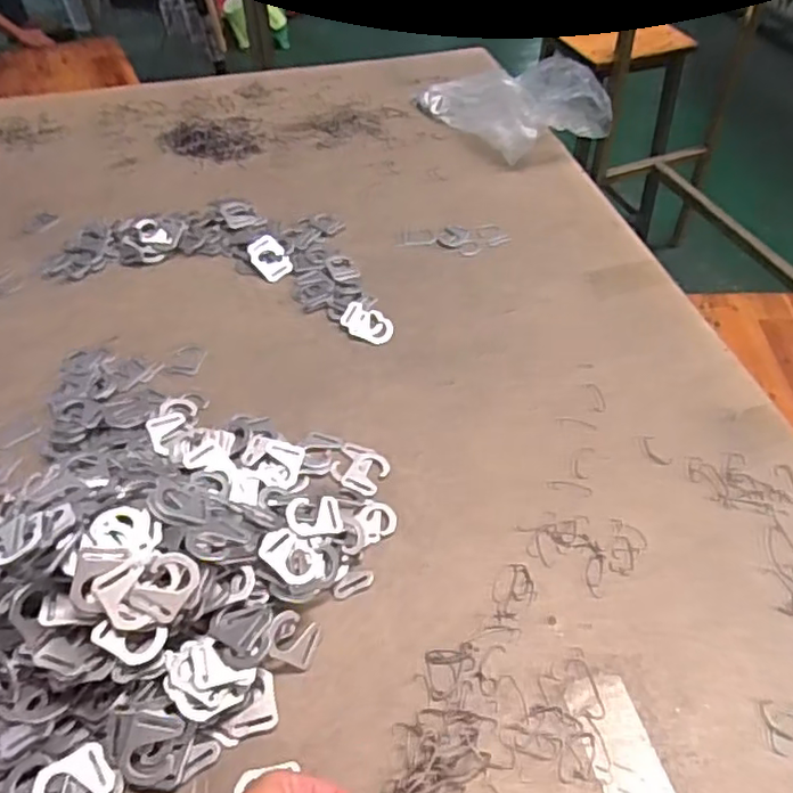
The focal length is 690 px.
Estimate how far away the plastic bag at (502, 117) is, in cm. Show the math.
Endpoints: (426, 113), (592, 72)
Physical span ~ 25.6 cm
Span in the image = sqrt((592 - 426)**2 + (113 - 72)**2) = 171 px
Distance from the camera = focal length * physical span / span in the image = 690 * 25.6 / 171 = 103.3 cm
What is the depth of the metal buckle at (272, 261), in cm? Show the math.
Endpoints: (256, 239), (283, 277)
Physical span ~ 5.6 cm
Span in the image = sqrt((283 - 256)**2 + (277 - 239)**2) = 47 px
Distance from the camera = focal length * physical span / span in the image = 690 * 5.6 / 47 = 82.2 cm
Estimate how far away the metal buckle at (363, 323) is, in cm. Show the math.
Endpoints: (342, 312), (392, 336)
Physical span ~ 6.2 cm
Span in the image = sqrt((392 - 342)**2 + (336 - 312)**2) = 55 px
Distance from the camera = focal length * physical span / span in the image = 690 * 6.2 / 55 = 77.8 cm
